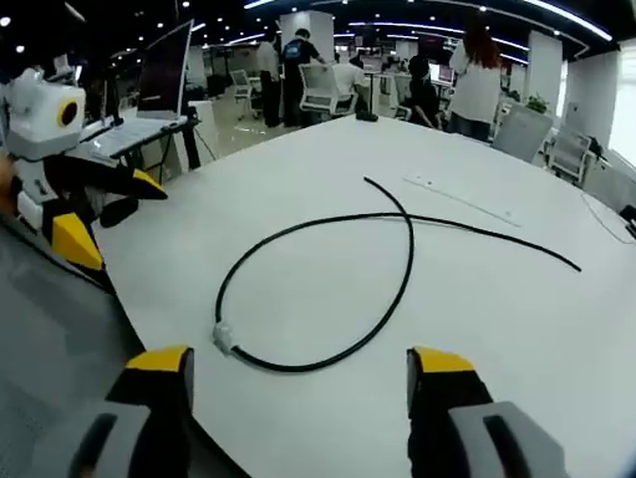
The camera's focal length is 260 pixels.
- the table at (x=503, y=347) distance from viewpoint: 228 millimetres.
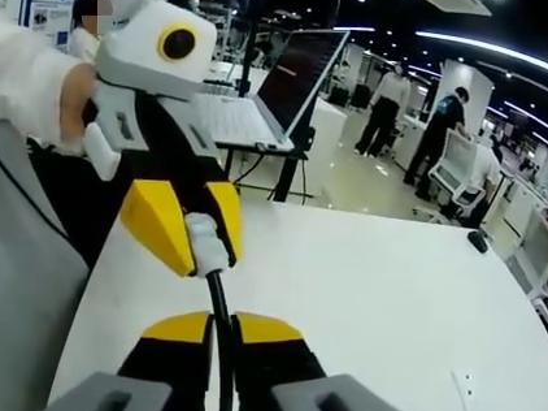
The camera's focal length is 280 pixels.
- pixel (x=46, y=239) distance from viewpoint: 248 millimetres.
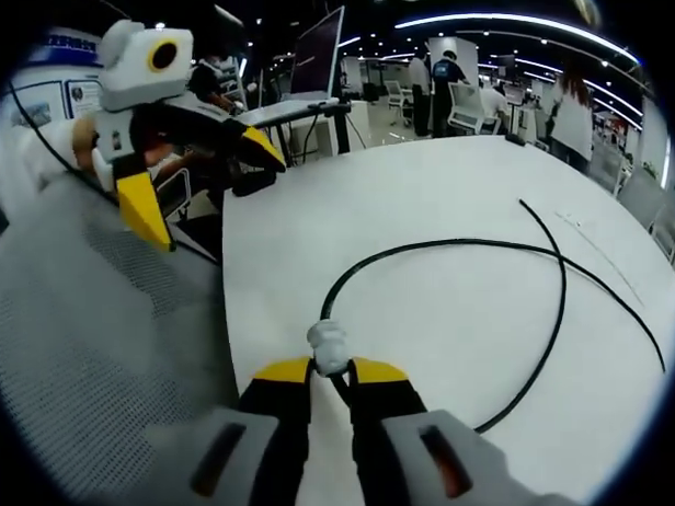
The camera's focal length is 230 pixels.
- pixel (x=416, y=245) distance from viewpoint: 268 millimetres.
